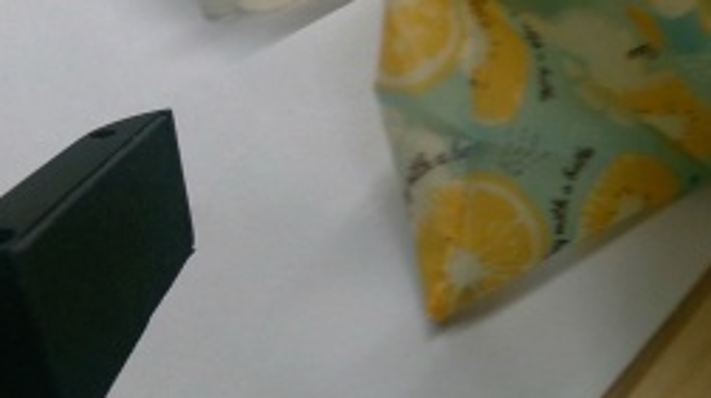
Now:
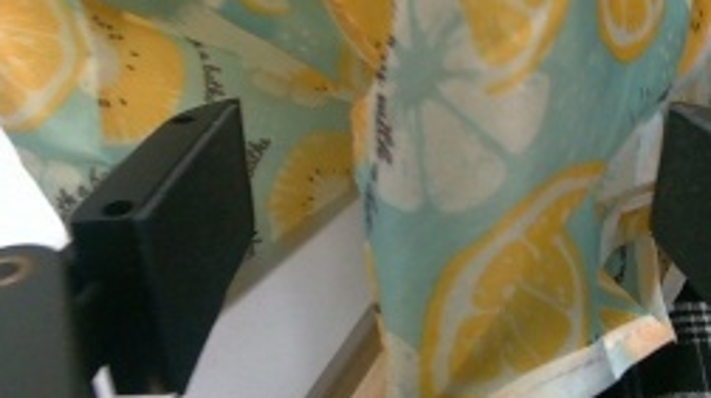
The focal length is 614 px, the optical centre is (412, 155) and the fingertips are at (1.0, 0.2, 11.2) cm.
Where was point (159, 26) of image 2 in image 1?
[512, 22]
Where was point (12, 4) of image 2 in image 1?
out of view
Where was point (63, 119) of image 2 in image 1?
[441, 90]
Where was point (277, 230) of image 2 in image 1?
[579, 235]
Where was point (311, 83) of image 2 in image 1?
[639, 104]
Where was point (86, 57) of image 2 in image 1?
[465, 38]
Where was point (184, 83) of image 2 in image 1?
[525, 79]
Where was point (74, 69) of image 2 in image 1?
[456, 46]
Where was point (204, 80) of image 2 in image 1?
[539, 80]
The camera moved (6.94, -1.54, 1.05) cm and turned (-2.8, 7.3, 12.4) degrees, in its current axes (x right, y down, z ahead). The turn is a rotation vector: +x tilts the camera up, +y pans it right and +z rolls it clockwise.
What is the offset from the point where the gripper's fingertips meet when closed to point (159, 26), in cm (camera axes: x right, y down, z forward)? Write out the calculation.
In image 1: (512, 22)
Lens distortion: small
Corrected for the turn = (512, 22) rotated by (2.8, -7.3, -12.4) degrees = (400, -18)
Parallax in x = 400 - 159 = 241 px
Pixels from centre = 400 - 412 = -12 px
Depth = (focal length · move right - pixels from centre · move ahead) / parallax = (614 · 6.94 - (-12) · 1.05) / 241 = (4261.16 - (-12.6)) / 241 = 4273.76 / 241 = 17.7 cm
Right of the camera = (x - centre x) · depth / focal length = (159 - 412) · 17.7 / 614 = -7.3 cm
Down from the camera = (y - centre y) · depth / focal length = (26 - 155) · 17.7 / 614 = -3.7 cm
From the fingertips = (right, down, depth) - fingertips = (-7.3, -3.7, 17.7) - (1.0, 0.2, 11.2) = (-8.3, -3.9, 6.5) cm
If I closed now, would that point be between the fingertips? no
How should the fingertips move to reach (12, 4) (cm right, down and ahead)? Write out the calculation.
In image 1: out of view, so can't triangulate
Estimated depth ≈ 14.7 cm
Right of the camera = (x - centre x) · depth / focal length = (12 - 412) · 14.7 / 614 = -9.6 cm
Down from the camera = (y - centre y) · depth / focal length = (4 - 155) · 14.7 / 614 = -3.6 cm
From the fingertips = (right, down, depth) - fingertips = (-9.6, -3.6, 14.7) - (1.0, 0.2, 11.2) = (-10.6, -3.8, 3.5) cm
If I closed now, would that point be between the fingertips? no
